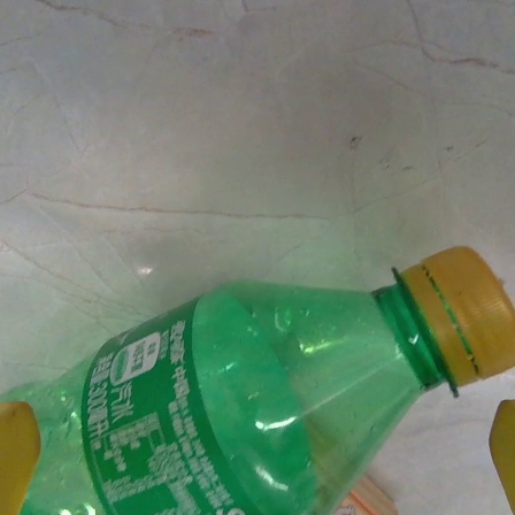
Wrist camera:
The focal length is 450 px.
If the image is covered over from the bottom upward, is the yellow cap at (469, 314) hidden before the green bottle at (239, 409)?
no

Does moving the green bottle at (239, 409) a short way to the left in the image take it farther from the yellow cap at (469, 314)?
yes

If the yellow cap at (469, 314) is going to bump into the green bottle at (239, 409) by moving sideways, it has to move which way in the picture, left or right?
left

